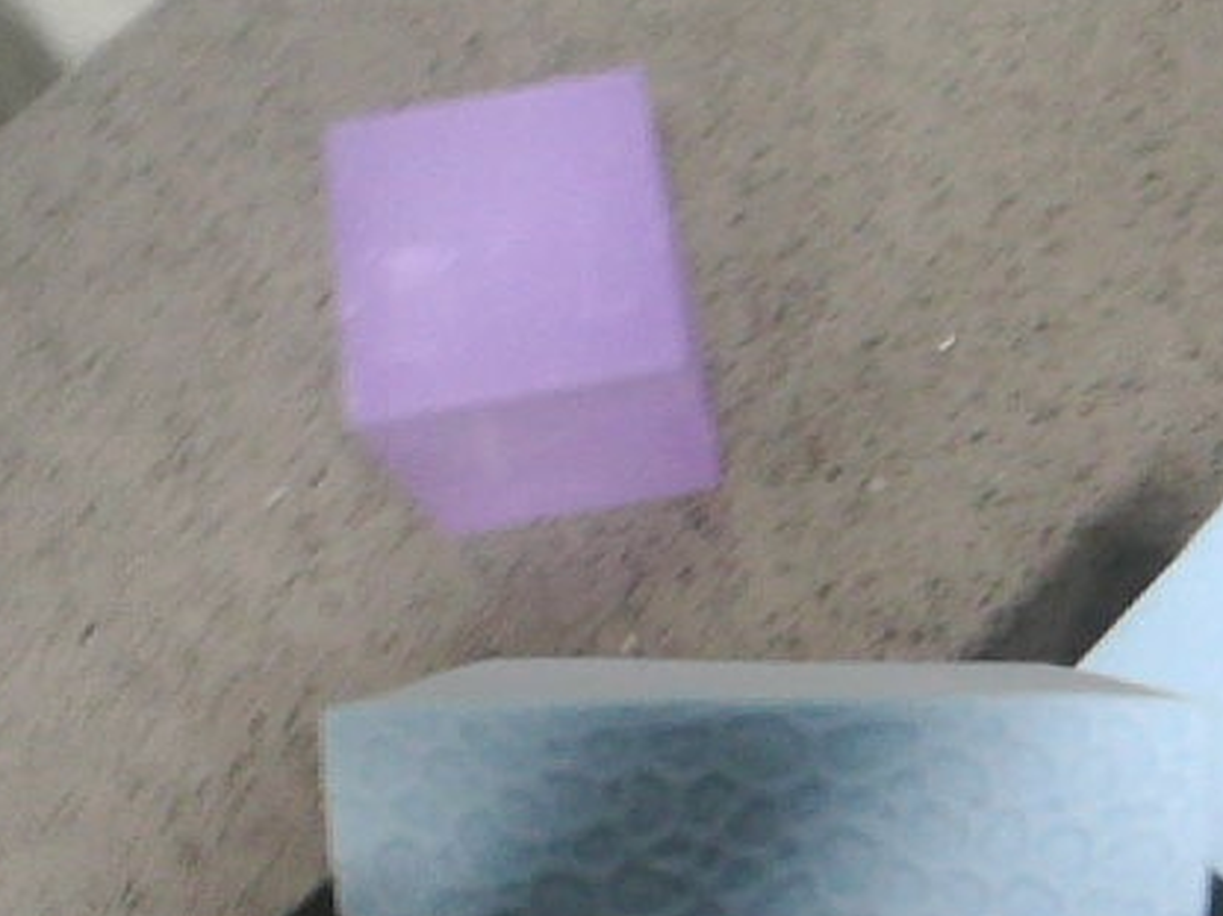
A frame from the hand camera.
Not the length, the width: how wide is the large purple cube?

The large purple cube is roughly 0.060 meters across.

